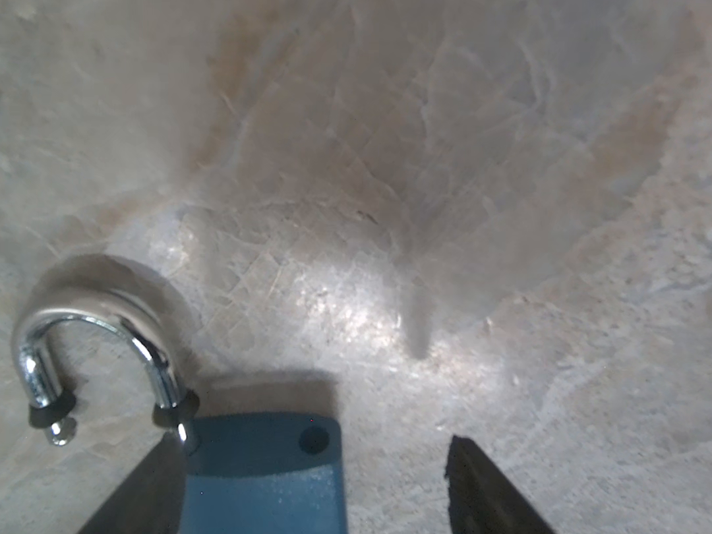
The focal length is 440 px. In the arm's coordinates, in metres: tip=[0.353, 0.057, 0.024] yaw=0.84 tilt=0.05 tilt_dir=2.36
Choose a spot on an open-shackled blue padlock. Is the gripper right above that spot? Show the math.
Open-shackled blue padlock: pixel (265, 501)
Where the gripper would land: (310, 393)
Error right in the picture: about -0.011 m
Error up in the picture: about -0.015 m
Picture right, in the arm's axes = (cos(yaw), sin(yaw)) = (cos(0.84), sin(0.84)) = (0.667, 0.745)
Picture up, in the arm's axes = (-sin(yaw), cos(yaw)) = (-0.745, 0.667)
Move = error right * picture right + error up * picture up = -0.011 * (0.667, 0.745) + (-0.015) * (-0.745, 0.667) = (0.004, -0.018) m
Goal = tip + move = (0.353, 0.057) + (0.004, -0.018) = (0.357, 0.039) m
Length of the move = sqrt(0.004^2 + (-0.018)^2) = 0.018 m
Lined up (within 0.02 m)? 0.018 < 0.02, so yes
